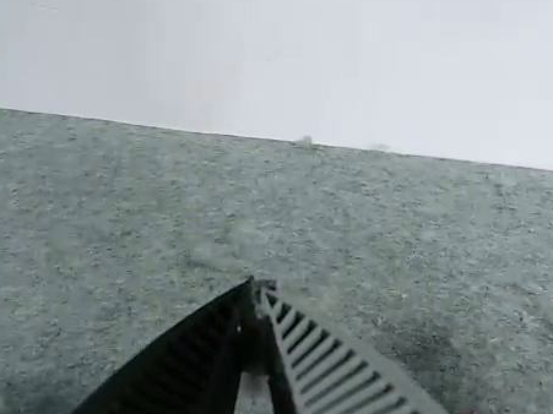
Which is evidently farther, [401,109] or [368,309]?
[401,109]

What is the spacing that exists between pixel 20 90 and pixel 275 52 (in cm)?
22.1

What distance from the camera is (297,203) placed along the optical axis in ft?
1.263

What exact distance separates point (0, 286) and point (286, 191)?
7.55 inches

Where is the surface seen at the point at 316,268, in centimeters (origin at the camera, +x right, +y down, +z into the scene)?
(2.4, 3.7, 32.8)

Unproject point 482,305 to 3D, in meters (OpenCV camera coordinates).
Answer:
(0.117, 0.056, 0.310)

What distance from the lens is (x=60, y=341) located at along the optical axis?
0.268 meters

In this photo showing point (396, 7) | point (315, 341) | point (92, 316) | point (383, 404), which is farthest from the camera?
point (396, 7)

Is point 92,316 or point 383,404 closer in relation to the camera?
point 383,404

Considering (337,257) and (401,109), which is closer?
(337,257)

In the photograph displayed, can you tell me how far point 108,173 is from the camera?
1.309 ft

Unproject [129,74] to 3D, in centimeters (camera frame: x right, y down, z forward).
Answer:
(-12.0, -10.9, 45.6)

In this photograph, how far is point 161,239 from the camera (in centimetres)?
34.1

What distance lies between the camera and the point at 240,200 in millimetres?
384

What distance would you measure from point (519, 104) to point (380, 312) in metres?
0.235

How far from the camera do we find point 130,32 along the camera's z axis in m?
0.438

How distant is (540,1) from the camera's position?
0.394 metres

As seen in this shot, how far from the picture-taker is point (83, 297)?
0.963 feet

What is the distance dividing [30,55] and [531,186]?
16.32 inches

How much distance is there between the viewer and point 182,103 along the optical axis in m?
0.465

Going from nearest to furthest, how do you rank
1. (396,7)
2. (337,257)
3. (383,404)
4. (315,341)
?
(383,404) → (315,341) → (337,257) → (396,7)

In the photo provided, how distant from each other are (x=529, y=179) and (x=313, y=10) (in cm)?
21.5

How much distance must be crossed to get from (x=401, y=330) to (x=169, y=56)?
28.4cm
